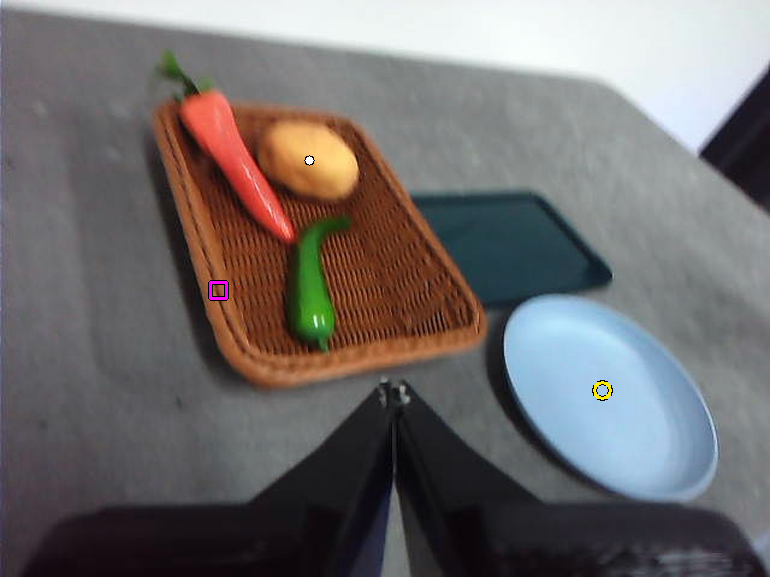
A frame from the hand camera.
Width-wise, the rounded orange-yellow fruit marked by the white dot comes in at 9.1 cm.
